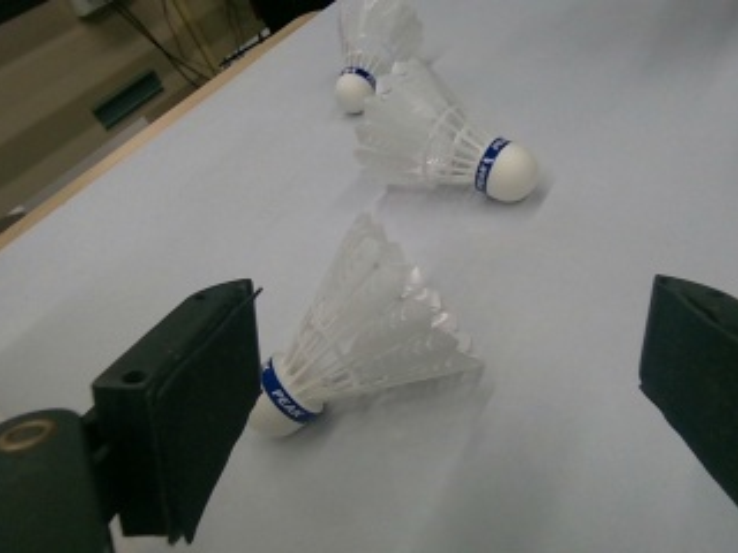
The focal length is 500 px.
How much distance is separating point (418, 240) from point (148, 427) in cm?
17.7

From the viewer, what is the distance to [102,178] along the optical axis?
0.413 m

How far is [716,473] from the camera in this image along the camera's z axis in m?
0.075

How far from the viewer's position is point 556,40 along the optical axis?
0.323m

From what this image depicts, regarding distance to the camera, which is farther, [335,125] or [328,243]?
[335,125]

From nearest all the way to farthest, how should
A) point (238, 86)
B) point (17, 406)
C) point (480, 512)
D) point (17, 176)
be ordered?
point (480, 512) < point (17, 406) < point (238, 86) < point (17, 176)

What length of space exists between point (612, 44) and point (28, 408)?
372 mm

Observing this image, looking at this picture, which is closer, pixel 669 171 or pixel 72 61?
pixel 669 171

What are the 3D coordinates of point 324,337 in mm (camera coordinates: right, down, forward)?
(-14, 19, 159)

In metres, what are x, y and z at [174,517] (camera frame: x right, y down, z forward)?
(-0.027, 0.033, 0.071)

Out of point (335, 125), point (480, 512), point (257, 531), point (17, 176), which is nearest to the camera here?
point (480, 512)

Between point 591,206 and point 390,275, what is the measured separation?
0.113 metres

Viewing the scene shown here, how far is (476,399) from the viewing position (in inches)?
6.52

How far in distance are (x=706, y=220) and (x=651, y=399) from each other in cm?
12.7

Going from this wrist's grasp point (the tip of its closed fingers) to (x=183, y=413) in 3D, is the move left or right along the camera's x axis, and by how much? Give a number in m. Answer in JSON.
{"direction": "left", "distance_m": 0.043}

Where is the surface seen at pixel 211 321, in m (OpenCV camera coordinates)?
(-0.026, 0.007, 0.083)

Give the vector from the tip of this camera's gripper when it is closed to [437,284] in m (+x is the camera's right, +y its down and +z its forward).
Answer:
(0.012, -0.004, 0.096)

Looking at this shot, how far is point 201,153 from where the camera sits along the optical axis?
383mm

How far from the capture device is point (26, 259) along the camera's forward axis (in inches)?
13.91

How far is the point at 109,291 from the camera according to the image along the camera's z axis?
0.953 feet

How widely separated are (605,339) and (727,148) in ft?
0.374

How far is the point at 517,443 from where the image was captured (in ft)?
0.494

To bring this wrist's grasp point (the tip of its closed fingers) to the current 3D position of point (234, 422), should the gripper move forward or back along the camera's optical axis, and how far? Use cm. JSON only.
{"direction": "back", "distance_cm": 2.3}

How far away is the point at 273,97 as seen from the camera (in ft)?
1.360

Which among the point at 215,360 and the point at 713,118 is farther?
the point at 713,118

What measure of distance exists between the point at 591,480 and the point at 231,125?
0.362m

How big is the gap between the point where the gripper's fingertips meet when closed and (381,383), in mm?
60
